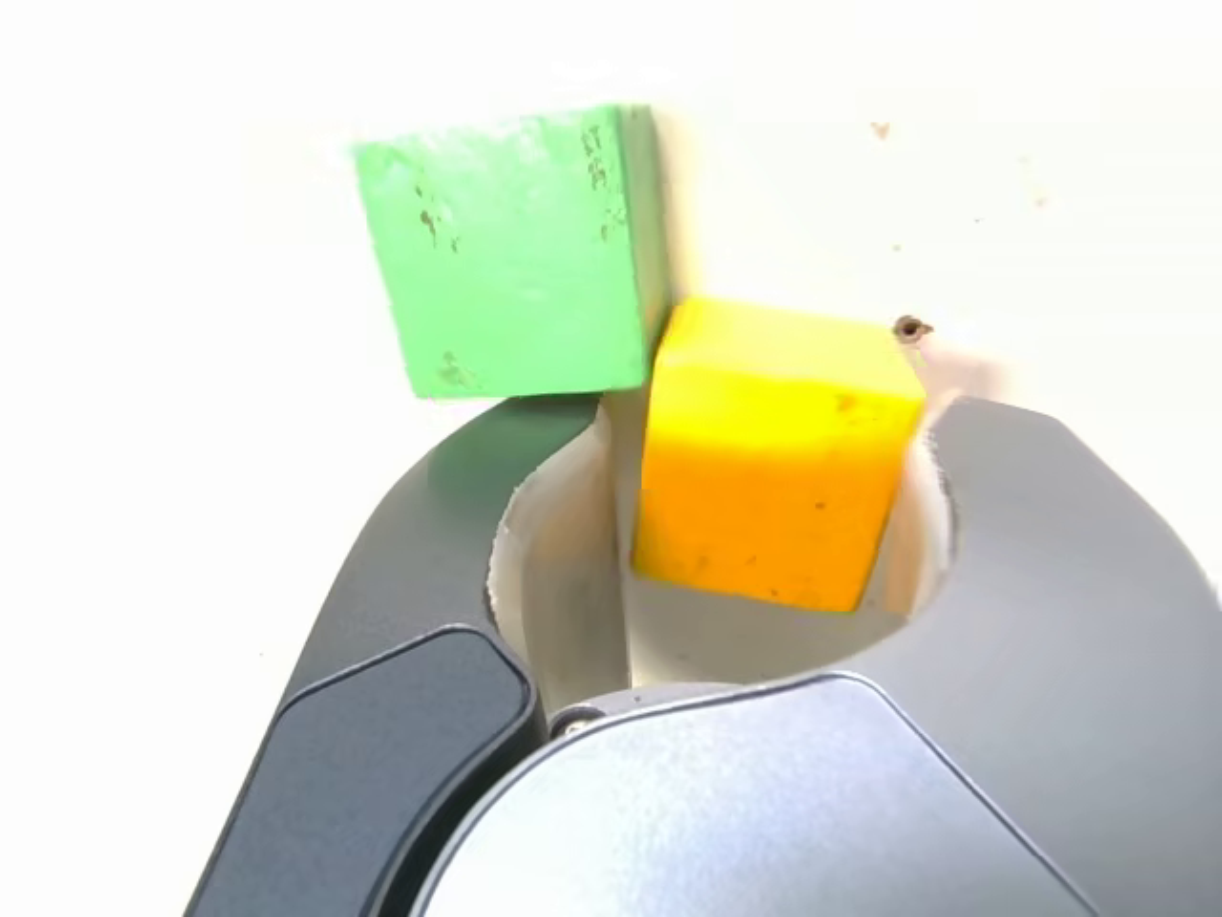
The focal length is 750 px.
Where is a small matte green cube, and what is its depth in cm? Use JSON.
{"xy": [520, 234], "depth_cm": 10.1}
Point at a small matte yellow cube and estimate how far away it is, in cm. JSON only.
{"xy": [783, 411], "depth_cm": 10.2}
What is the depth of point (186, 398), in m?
0.18
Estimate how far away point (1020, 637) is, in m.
0.07
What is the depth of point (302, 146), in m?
0.15
